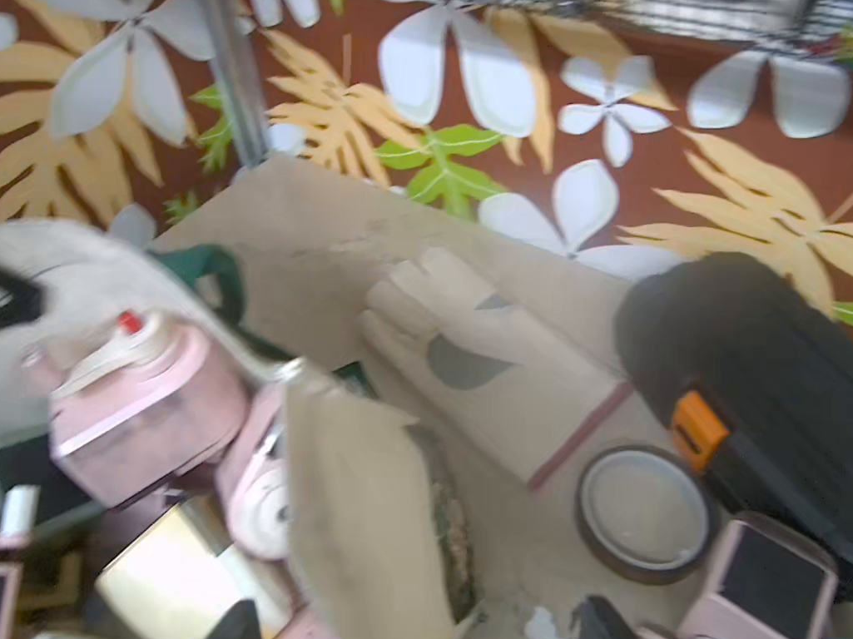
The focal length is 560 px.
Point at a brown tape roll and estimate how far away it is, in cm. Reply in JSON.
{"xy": [646, 511], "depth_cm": 40.7}
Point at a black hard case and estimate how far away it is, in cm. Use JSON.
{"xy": [815, 415], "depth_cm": 37.3}
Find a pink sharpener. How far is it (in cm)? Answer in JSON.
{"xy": [755, 597], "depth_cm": 29.4}
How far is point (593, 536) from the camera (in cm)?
38.7
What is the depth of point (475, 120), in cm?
58.7
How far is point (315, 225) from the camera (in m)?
0.665
